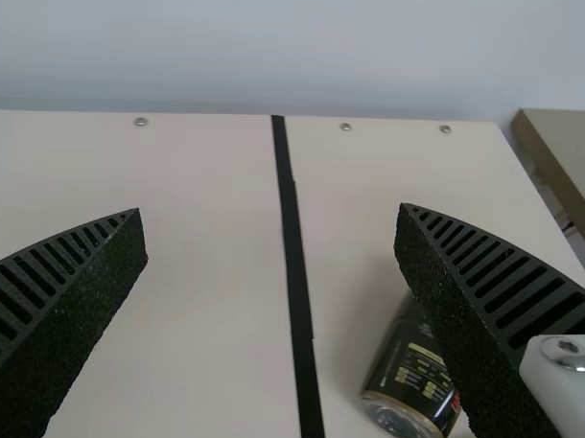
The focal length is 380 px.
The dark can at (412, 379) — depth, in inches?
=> ~9.8in
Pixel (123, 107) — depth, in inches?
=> ~20.2in
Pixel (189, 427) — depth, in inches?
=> ~10.7in
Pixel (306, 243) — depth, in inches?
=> ~14.8in
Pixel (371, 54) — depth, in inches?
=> ~19.2in
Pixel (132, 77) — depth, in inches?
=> ~18.9in
